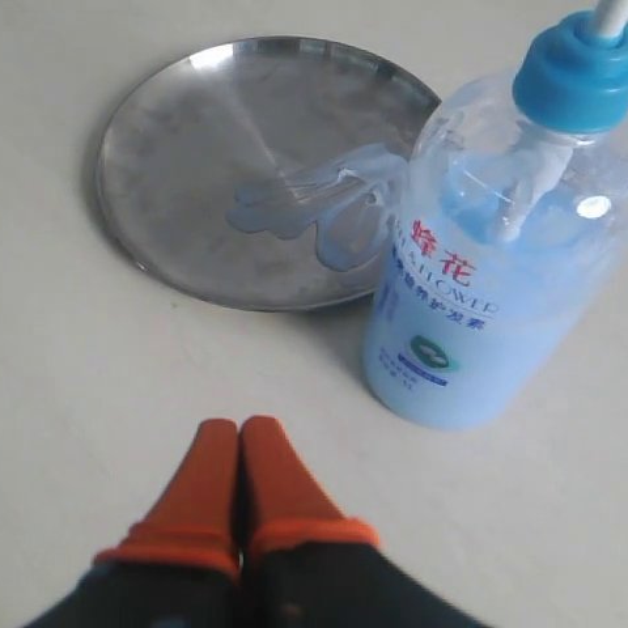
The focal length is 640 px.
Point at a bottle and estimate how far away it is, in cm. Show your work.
Pixel: (527, 173)
Edges: (415, 146), (613, 265)
Size in pixels = √((613 − 415)² + (265 − 146)²) = 231 px
True size ≈ 8.5 cm
Distance = focal length × true size ÷ size in pixels = 640 × 8.5 ÷ 231 = 23.5 cm
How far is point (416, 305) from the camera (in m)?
0.28
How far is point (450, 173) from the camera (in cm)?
23.4
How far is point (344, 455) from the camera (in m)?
0.35
